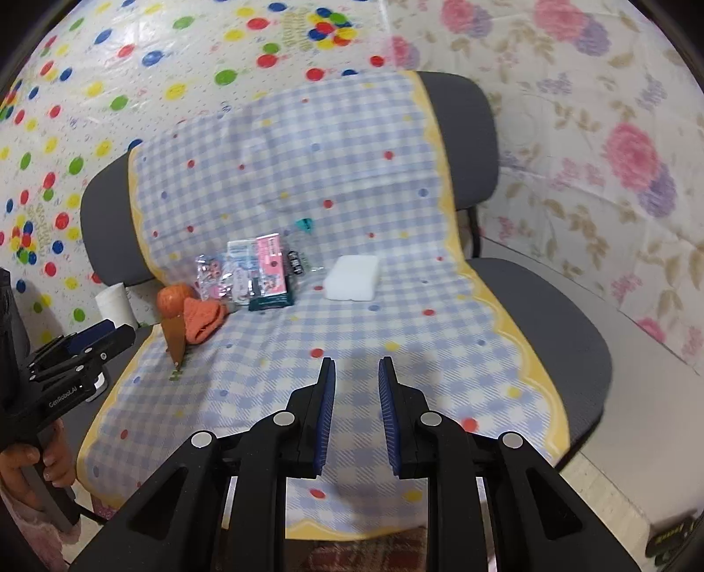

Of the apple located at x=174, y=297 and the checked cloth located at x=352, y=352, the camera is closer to the checked cloth.
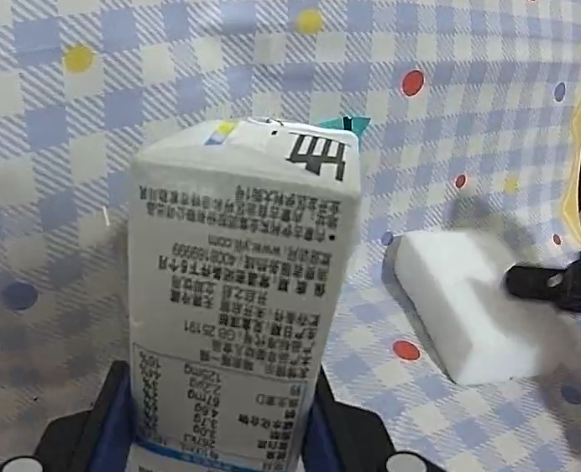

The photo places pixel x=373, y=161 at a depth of 28 cm.
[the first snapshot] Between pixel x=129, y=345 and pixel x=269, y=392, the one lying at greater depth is pixel x=269, y=392.
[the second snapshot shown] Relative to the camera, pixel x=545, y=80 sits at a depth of 32 cm.
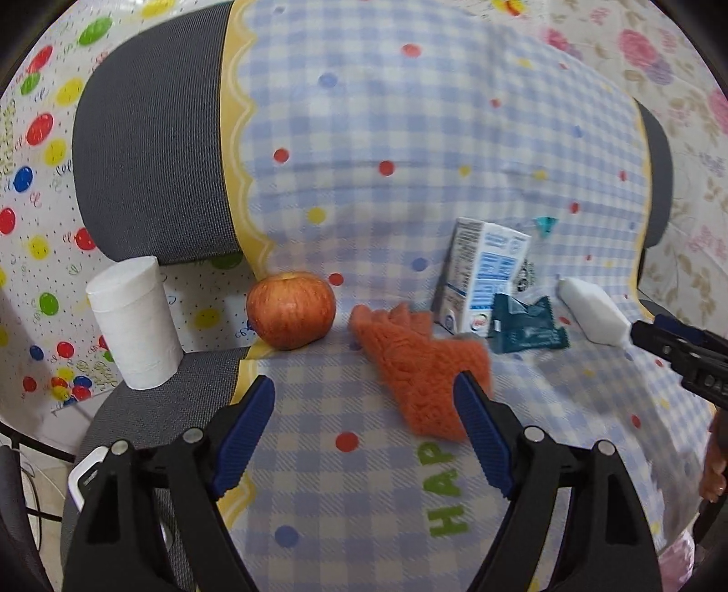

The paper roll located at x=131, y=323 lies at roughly 17 cm from the camera.
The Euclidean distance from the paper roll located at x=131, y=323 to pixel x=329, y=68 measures 26 cm.
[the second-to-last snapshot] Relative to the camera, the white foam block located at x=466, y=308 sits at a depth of 25 cm.
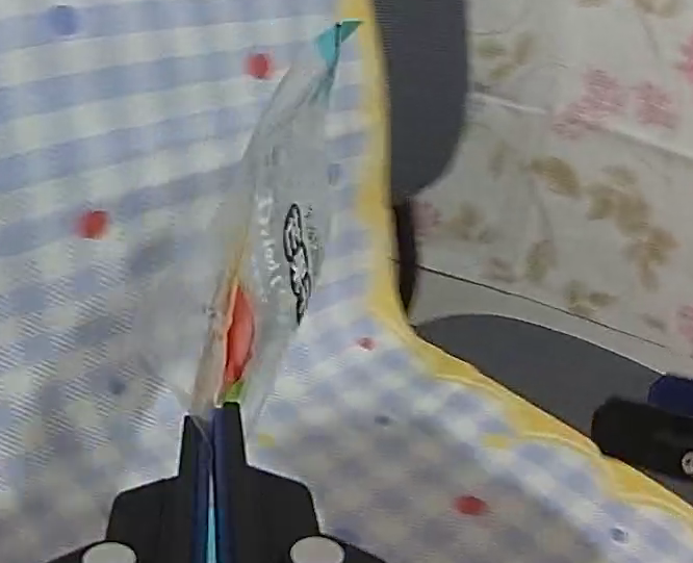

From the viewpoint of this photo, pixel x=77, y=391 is 31 cm away.
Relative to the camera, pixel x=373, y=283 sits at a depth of 45 cm.
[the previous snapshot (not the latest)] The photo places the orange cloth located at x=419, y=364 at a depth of 18 cm.
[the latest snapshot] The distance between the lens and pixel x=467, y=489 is 33 cm.
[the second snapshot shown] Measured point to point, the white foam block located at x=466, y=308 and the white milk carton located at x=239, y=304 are 19 cm apart.
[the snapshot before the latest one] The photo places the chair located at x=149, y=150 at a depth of 16 cm.
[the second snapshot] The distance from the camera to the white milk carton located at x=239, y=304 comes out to 9 cm.
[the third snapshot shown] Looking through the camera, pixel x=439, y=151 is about 20 cm away.
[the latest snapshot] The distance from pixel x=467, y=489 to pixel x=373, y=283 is 17 cm.
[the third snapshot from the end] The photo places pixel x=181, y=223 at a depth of 9 cm.
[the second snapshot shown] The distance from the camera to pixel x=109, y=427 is 9 cm.
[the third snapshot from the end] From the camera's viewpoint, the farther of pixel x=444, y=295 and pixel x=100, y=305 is pixel x=444, y=295.
